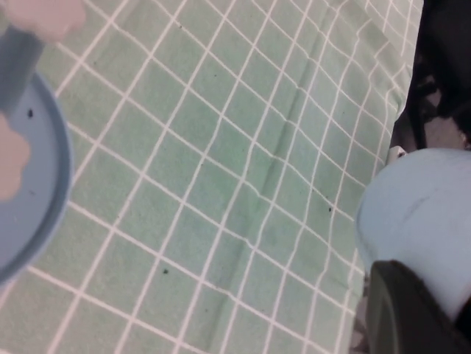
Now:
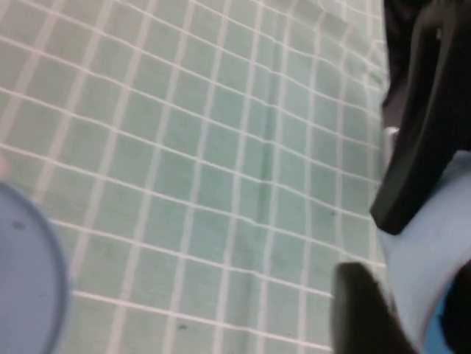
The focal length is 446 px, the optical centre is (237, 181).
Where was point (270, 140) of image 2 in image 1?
[291, 120]
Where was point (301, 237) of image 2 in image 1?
[297, 221]
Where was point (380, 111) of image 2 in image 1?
[392, 130]
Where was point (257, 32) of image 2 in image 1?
[305, 15]
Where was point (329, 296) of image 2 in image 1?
[308, 285]
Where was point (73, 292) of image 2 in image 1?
[69, 202]
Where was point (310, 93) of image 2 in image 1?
[337, 90]
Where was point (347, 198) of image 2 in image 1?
[346, 200]
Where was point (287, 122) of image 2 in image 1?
[310, 109]
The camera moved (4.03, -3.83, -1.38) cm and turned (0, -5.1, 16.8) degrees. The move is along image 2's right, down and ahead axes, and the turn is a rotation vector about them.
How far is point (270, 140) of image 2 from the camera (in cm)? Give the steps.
Same point in image 1: (291, 120)
Lens distortion: small
With the camera's turn undone = (291, 120) rotated by (0, 5.1, -16.8) degrees = (311, 100)
Shift in x = 311 - 270 = 41 px
Pixels from centre = 311 - 237 = 74 px
Depth = (focal length × move right - pixels from centre × move ahead) / shift = (446 × 4.03 - 74 × (-1.38)) / 41 = (1797.38 - (-102.12)) / 41 = 1899.5 / 41 = 46.3 cm
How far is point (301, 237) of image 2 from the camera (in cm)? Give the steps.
Same point in image 1: (297, 221)
Lens distortion: small
With the camera's turn undone = (297, 221) rotated by (0, 5.1, -16.8) degrees = (347, 196)
Shift in x = 347 - 301 = 46 px
Pixels from centre = 347 - 237 = 110 px
Depth = (focal length × move right - pixels from centre × move ahead) / shift = (446 × 4.03 - 110 × (-1.38)) / 46 = (1797.38 - (-151.8)) / 46 = 1949.18 / 46 = 42.4 cm
